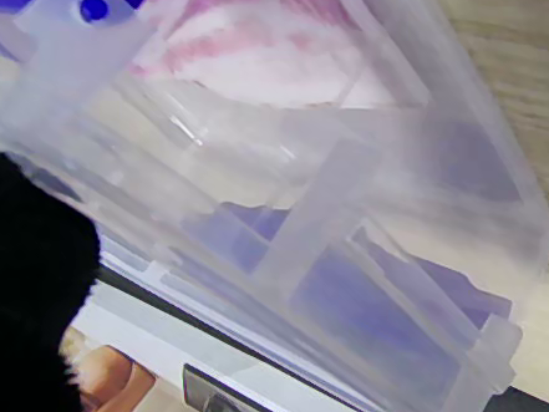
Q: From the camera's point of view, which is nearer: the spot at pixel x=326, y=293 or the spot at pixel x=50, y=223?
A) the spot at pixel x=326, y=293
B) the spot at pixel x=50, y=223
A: B)
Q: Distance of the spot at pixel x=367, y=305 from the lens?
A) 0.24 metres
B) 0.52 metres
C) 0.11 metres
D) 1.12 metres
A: C)
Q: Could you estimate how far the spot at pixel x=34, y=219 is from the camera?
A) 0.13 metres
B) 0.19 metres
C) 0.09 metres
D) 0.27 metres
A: C)
